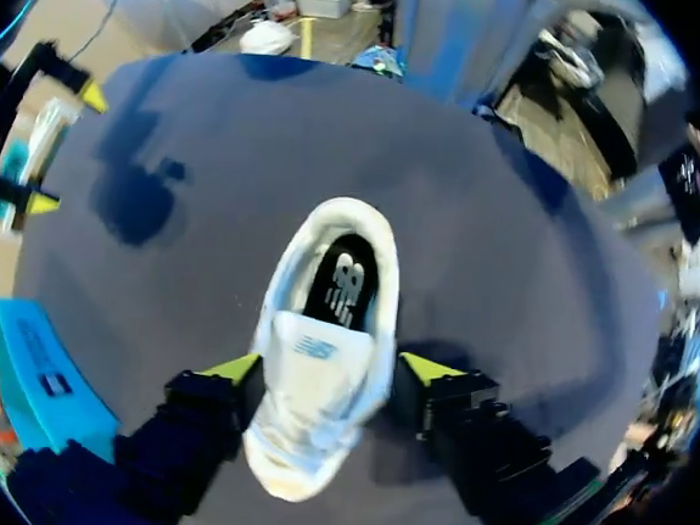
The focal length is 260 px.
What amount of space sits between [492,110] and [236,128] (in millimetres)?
990

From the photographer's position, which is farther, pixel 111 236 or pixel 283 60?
pixel 283 60

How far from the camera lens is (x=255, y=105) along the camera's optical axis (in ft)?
0.970

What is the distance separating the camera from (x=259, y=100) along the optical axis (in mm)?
297

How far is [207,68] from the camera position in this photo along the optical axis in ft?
1.034

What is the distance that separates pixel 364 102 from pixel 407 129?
0.070 m

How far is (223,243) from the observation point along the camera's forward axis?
0.261m

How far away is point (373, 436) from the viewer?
9.07 inches

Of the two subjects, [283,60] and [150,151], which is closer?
[150,151]

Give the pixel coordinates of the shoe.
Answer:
(322, 325)

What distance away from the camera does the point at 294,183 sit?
0.275m

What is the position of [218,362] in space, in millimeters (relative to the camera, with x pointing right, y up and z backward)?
(-141, -110, -238)

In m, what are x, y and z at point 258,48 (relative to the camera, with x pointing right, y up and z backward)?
(-0.553, 1.367, -1.135)

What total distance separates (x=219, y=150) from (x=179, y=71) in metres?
0.288

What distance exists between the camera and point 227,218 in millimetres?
266

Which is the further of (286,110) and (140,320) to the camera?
(286,110)

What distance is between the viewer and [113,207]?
267 millimetres

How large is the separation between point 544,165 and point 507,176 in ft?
0.323
